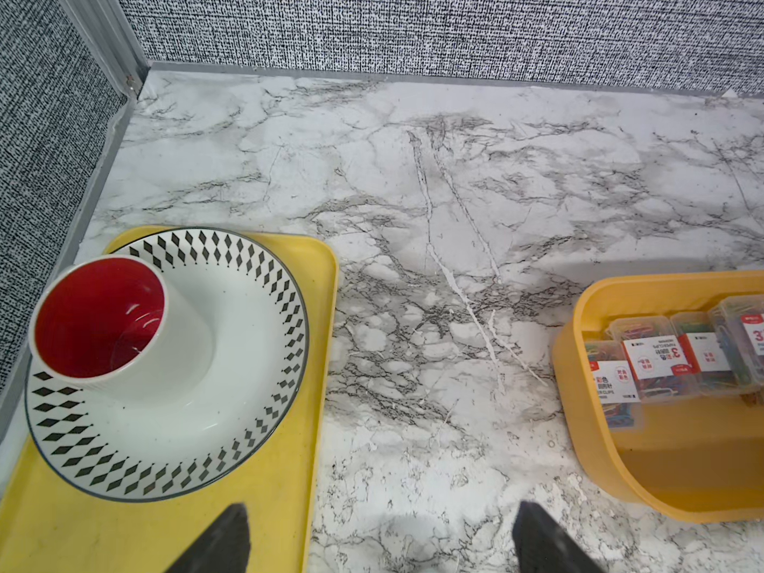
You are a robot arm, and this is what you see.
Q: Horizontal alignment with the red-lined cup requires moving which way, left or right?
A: left
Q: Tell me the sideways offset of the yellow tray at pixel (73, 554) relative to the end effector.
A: left by 211 millimeters
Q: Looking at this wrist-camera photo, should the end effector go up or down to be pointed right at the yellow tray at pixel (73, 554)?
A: down
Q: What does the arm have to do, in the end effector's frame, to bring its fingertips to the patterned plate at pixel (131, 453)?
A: left by 179 millimeters; down by 114 millimeters; forward by 129 millimeters
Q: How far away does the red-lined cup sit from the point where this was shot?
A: 275 millimeters
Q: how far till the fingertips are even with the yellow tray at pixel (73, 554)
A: 91 millimeters
